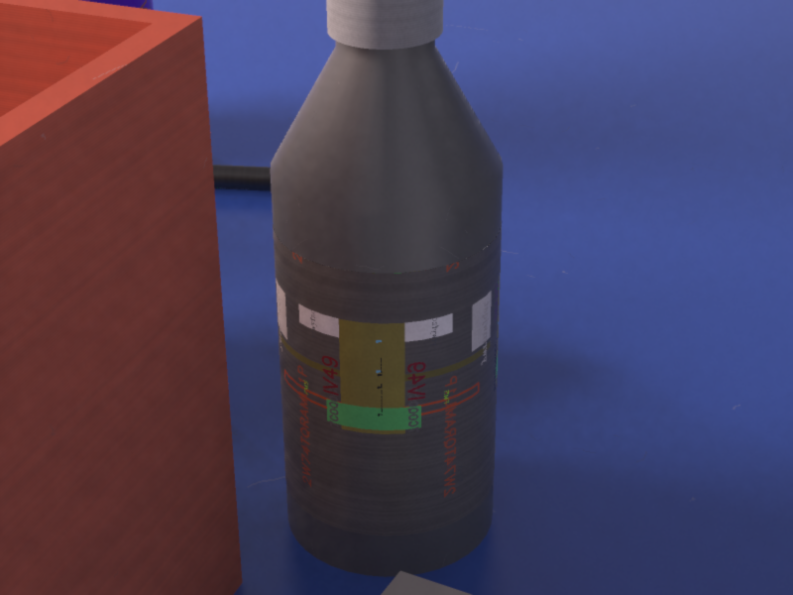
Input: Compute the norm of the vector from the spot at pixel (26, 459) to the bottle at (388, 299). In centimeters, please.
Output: 11.3 cm.
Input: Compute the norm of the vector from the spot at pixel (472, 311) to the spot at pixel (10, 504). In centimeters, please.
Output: 14.3 cm.
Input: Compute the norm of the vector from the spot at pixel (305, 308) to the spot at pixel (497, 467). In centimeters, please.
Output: 11.1 cm.
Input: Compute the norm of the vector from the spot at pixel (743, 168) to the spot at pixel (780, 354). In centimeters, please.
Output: 16.4 cm.
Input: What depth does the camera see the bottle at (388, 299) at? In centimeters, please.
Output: 39.8 cm.
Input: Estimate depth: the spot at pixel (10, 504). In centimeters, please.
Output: 31.8 cm.
